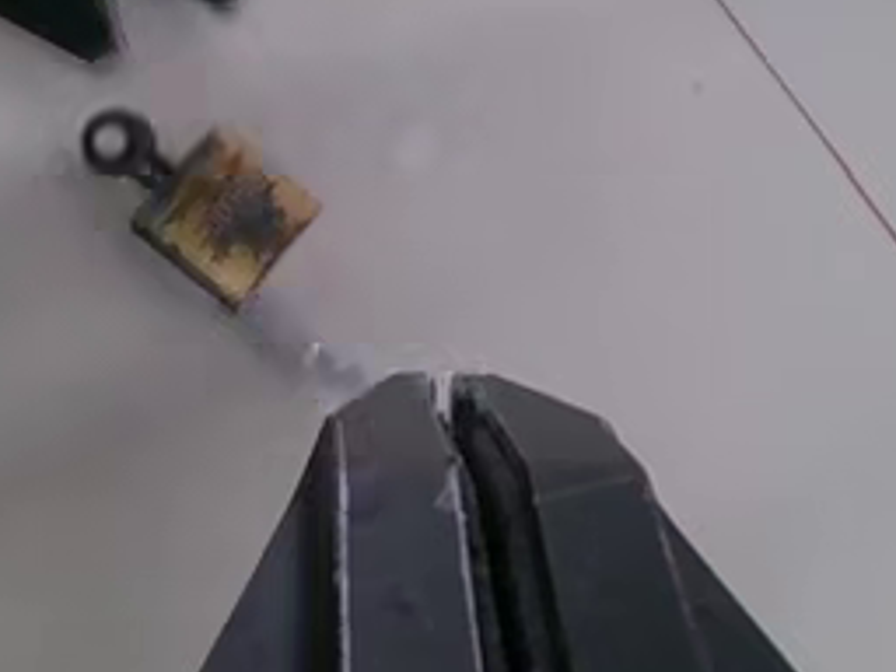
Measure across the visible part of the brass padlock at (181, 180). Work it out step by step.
Actual size ≈ 3.7 cm
Endpoints: (102, 117), (277, 257)
Size in pixels = √((277 - 102)² + (257 - 117)²) = 224 px
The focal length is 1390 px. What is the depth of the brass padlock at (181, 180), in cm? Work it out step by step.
Distance from the camera = focal length · actual size / size in pixels = 1390 · 3.7 / 224 = 23.0 cm
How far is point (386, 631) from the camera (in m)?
0.067
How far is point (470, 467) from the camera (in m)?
0.081
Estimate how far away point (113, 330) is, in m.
0.210
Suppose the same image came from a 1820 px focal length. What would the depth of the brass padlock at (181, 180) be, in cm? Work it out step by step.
Distance from the camera = focal length · actual size / size in pixels = 1820 · 3.7 / 224 = 30.1 cm
